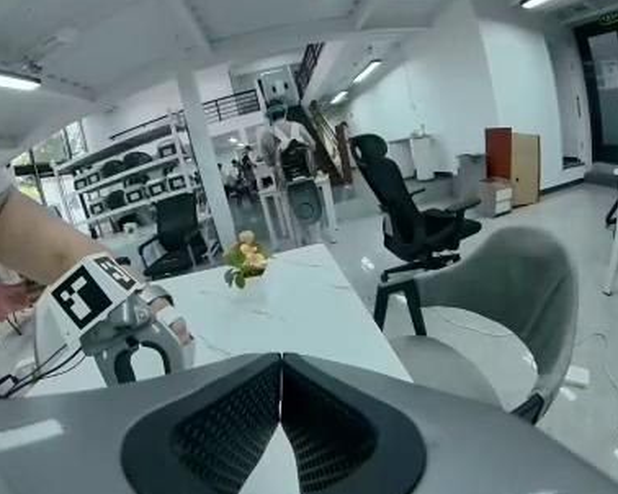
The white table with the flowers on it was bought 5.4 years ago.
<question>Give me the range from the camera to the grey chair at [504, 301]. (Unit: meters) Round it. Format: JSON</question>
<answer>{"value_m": 0.6}</answer>
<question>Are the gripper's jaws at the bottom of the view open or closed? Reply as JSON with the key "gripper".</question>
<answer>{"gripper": "closed"}</answer>
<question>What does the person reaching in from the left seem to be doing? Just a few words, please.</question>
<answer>Operating a hand-held gripper device</answer>
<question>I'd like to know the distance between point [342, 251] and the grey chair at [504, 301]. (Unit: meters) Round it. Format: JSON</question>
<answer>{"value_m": 2.2}</answer>
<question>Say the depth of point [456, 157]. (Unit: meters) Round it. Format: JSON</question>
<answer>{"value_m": 2.9}</answer>
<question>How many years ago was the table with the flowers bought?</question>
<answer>The table was bought 5.4 years ago.</answer>
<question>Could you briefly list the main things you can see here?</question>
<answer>Table, flowers, chairs, shelves, stairs, people, cabinet, gripper</answer>
